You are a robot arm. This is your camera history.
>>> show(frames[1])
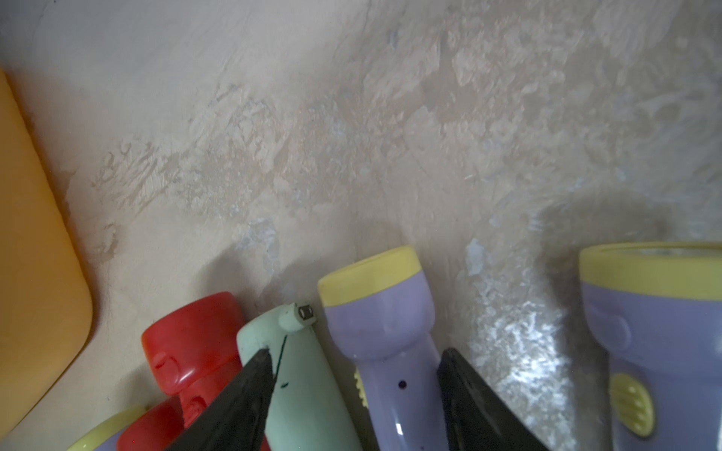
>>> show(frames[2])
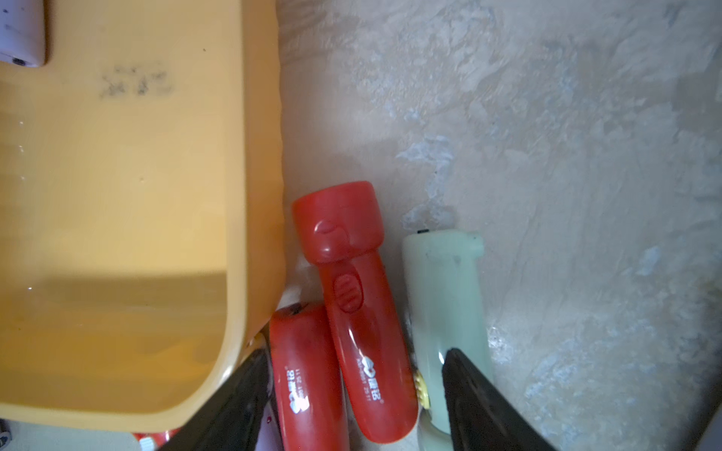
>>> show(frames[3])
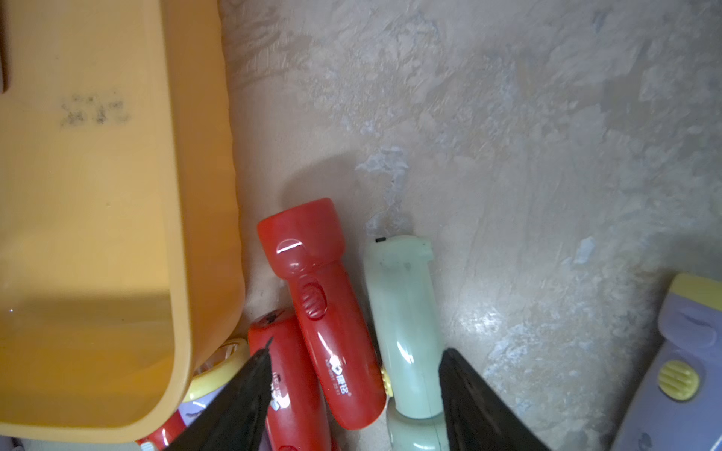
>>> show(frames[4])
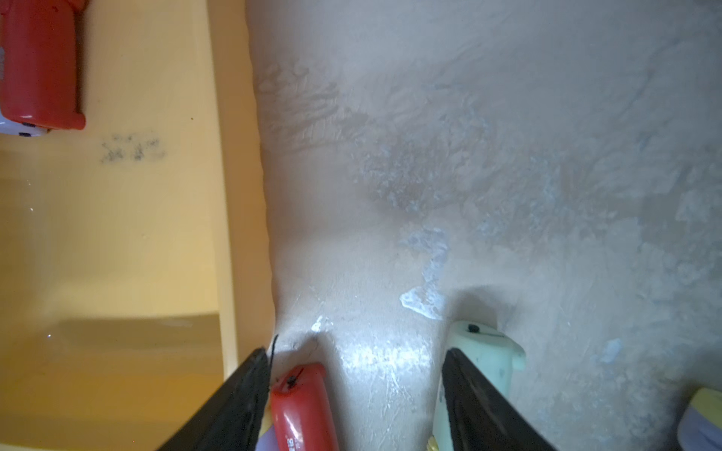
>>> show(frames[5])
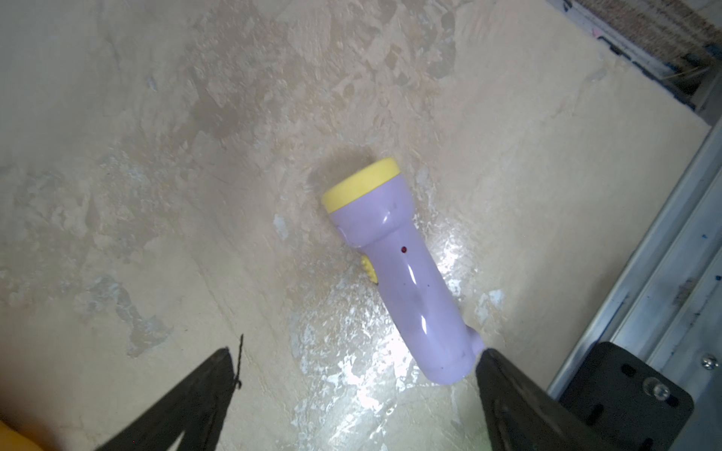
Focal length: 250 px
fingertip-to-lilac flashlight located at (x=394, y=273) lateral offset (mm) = 19 right
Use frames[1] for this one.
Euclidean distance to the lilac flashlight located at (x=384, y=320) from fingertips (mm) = 20
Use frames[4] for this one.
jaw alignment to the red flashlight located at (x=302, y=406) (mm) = 34 left, then 77 down
